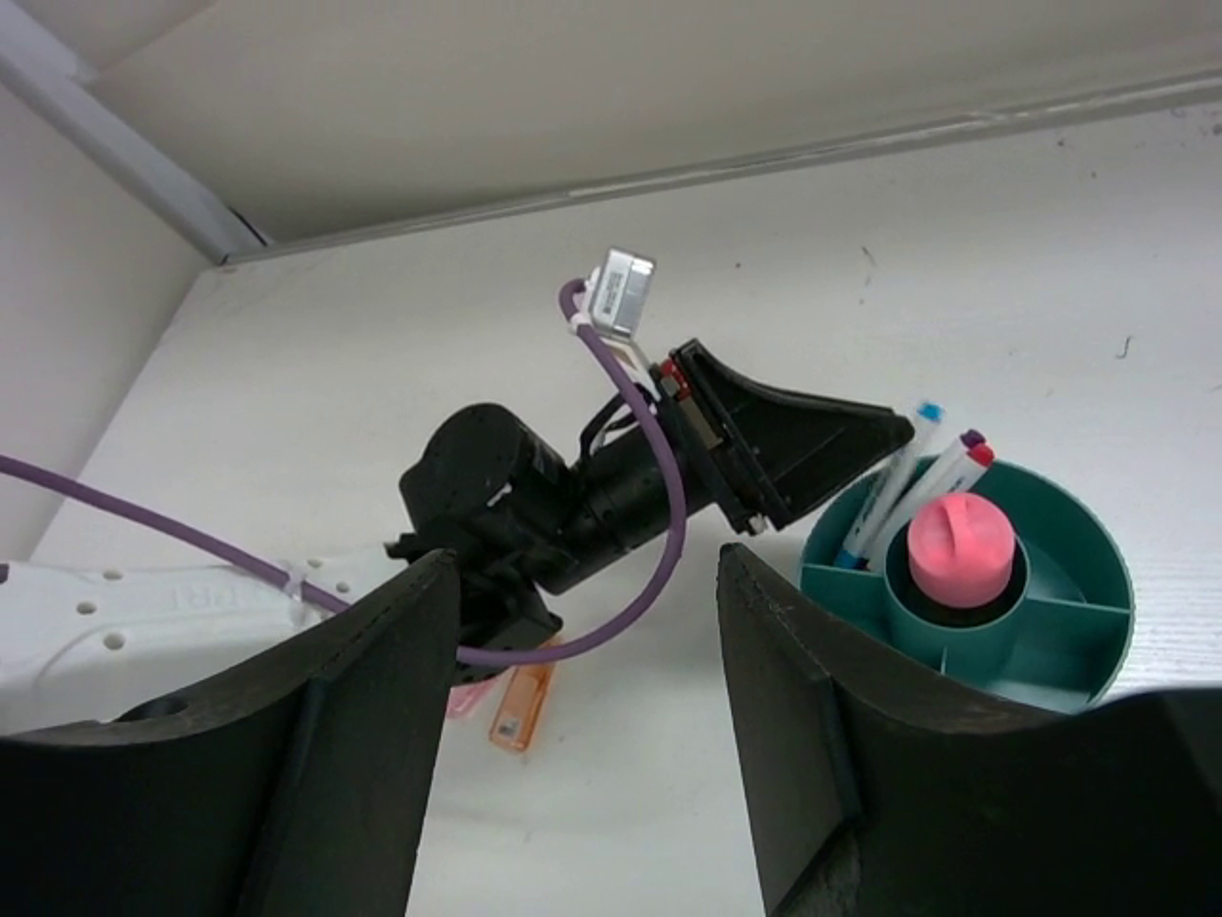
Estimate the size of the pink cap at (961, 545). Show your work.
Real size ≈ 4.9 cm
Opposite edges: (961, 493), (961, 606)
Size in the image = 606 − 493 = 113 px
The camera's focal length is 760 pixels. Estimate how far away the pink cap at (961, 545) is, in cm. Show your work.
Distance from the camera = focal length × real size ÷ size in the image = 760 × 4.9 ÷ 113 = 33.0 cm
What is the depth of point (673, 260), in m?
0.681
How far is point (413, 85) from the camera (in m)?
0.731
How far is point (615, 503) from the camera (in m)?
0.372
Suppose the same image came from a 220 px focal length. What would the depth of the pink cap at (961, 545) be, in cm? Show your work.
Distance from the camera = focal length × real size ÷ size in the image = 220 × 4.9 ÷ 113 = 9.5 cm
